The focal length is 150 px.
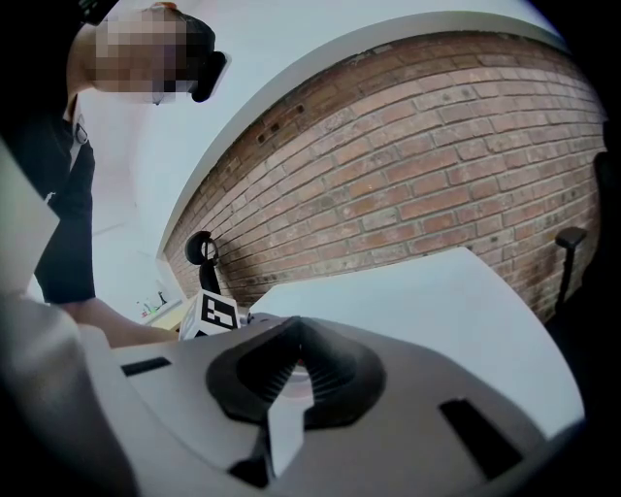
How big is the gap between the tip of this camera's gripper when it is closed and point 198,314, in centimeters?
11.8

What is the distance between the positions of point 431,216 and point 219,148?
788 mm

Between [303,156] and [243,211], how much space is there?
36.9 cm

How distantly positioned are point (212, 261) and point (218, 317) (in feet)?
1.95

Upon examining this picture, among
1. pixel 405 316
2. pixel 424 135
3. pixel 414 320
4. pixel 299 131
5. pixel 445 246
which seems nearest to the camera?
pixel 414 320

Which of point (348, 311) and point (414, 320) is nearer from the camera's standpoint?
point (414, 320)

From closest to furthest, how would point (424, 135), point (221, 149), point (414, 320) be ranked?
point (414, 320) < point (424, 135) < point (221, 149)

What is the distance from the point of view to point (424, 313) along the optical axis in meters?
0.22

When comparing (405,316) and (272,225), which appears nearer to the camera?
(405,316)

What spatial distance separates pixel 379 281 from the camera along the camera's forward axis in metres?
0.39

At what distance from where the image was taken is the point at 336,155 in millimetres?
407

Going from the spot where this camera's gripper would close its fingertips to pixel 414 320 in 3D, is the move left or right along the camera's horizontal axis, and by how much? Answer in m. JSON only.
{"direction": "right", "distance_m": 0.202}

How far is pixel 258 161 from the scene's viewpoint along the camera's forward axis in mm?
518

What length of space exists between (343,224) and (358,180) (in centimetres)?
14.8

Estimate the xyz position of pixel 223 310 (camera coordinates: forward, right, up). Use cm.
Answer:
(16.4, -11.0, -8.2)

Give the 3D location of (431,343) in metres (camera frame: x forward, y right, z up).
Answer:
(0.164, 0.189, -0.151)

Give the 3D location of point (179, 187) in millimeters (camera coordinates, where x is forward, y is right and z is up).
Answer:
(589, -680, 308)

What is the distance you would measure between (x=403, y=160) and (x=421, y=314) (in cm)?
38.8

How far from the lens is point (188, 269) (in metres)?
1.18

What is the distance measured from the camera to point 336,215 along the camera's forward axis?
473 mm

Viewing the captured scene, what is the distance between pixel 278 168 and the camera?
49.6cm

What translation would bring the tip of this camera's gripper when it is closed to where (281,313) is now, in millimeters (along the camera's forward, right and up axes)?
(348, -85, -167)

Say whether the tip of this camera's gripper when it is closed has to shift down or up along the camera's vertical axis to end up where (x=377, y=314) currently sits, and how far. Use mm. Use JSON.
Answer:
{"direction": "down", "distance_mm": 94}

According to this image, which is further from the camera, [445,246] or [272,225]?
[272,225]

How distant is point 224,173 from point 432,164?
815mm

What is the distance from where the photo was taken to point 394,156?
34.1 centimetres

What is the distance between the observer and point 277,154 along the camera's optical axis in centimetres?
48.0
